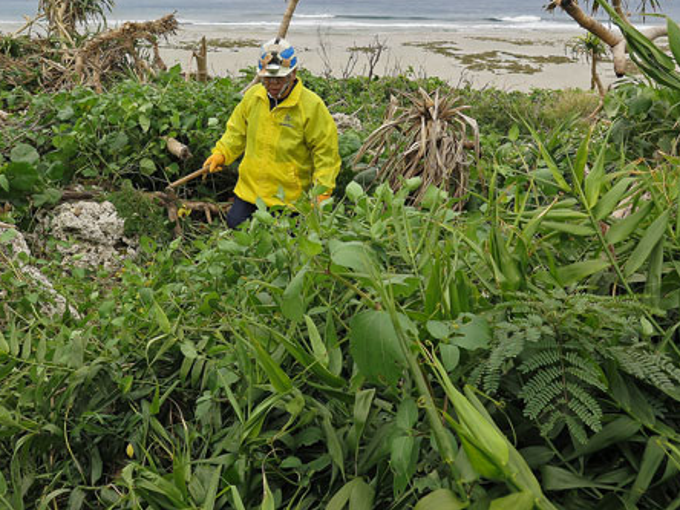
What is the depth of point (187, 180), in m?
4.881
